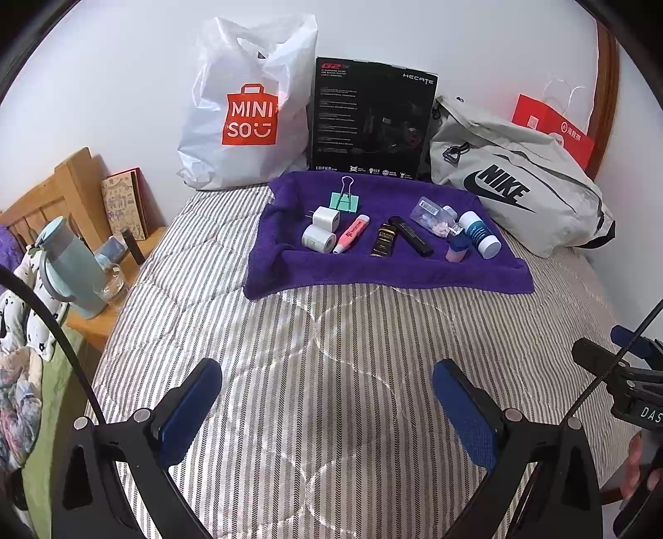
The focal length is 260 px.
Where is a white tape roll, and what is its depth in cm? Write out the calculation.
Position in the image: (318, 240)
Endpoints: (304, 233), (333, 246)
Size in pixels = √((333 − 304)² + (246 − 233)²) = 32 px
Actual size ≈ 3.9 cm
Depth = focal length × actual size ÷ size in pixels = 260 × 3.9 ÷ 32 = 31.7 cm
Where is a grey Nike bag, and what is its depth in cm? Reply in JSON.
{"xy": [528, 182], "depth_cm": 30.3}
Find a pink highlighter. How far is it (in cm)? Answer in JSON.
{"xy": [355, 229], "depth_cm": 32.3}
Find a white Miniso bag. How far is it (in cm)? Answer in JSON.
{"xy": [245, 129], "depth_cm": 31.8}
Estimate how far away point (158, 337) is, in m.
0.224
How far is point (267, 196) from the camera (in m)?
0.403
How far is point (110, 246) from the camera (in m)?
0.503
